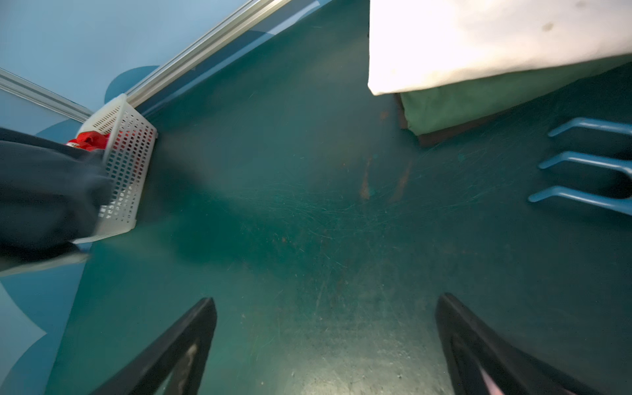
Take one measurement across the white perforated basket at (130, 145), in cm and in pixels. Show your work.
True span ≈ 33.3 cm
Opposite edges: (114, 235), (119, 96)
Span in pixels = √((119 − 114)² + (235 − 96)²) = 139 px
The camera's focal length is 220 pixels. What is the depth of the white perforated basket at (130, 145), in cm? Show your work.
Distance = focal length × true span ÷ span in pixels = 220 × 33.3 ÷ 139 = 52.7 cm
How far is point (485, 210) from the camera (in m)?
0.22
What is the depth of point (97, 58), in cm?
55.1
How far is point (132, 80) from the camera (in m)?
0.61
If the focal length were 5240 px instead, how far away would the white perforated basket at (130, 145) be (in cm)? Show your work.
Distance = focal length × true span ÷ span in pixels = 5240 × 33.3 ÷ 139 = 1255.3 cm
